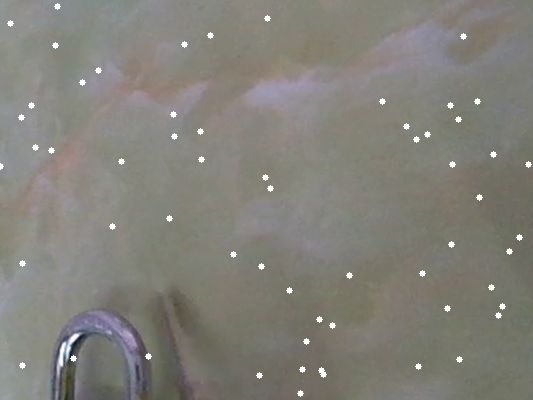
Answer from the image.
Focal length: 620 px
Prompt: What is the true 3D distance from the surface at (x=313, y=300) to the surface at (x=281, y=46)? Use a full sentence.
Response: Measured point to point, the surface at (x=313, y=300) and the surface at (x=281, y=46) are 4.3 cm apart.

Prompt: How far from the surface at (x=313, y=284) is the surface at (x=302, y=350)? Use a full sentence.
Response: The 3D distance between the surface at (x=302, y=350) and the surface at (x=313, y=284) comes to 1.1 cm.

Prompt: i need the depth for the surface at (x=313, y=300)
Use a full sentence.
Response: The estimated depth of the surface at (x=313, y=300) from the camera is 9.6 cm.

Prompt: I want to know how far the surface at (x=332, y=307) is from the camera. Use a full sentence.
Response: The camera is separated from the surface at (x=332, y=307) by 9.4 cm.

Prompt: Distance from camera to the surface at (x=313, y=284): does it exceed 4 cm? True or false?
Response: True

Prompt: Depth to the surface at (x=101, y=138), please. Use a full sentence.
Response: By my estimate, the surface at (x=101, y=138) is 13.0 cm from the camera.

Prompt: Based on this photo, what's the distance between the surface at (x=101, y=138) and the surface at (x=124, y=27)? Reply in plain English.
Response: Straight-line distance, the surface at (x=101, y=138) to the surface at (x=124, y=27): 2.4 cm.

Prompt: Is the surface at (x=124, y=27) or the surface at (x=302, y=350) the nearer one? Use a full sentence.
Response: Checking the surface at (x=124, y=27) against the surface at (x=302, y=350), the one with less depth is the surface at (x=302, y=350).

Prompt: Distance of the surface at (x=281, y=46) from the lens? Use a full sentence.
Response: The estimated depth of the surface at (x=281, y=46) from the camera is 10.6 cm.

